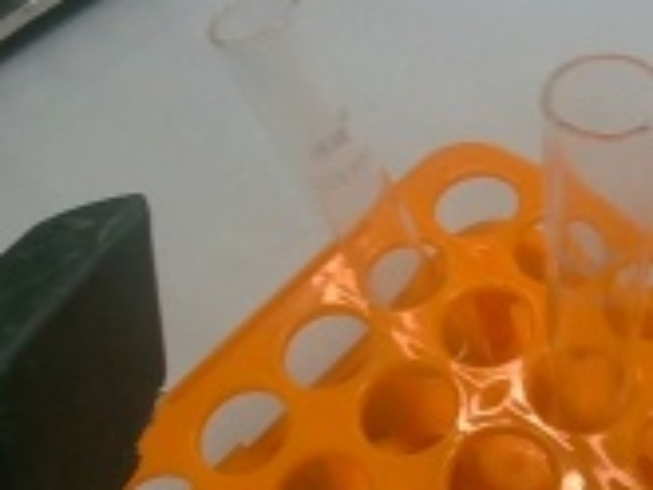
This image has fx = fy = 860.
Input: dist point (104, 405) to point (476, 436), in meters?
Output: Looks like 0.080 meters.
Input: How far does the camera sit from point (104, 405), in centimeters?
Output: Estimated at 8.7 centimeters.
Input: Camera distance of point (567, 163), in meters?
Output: Estimated at 0.099 meters.
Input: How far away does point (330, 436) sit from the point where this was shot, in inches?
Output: Approximately 6.2 inches.
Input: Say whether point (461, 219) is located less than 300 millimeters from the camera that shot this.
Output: yes
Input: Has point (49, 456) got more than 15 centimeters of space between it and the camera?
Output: no
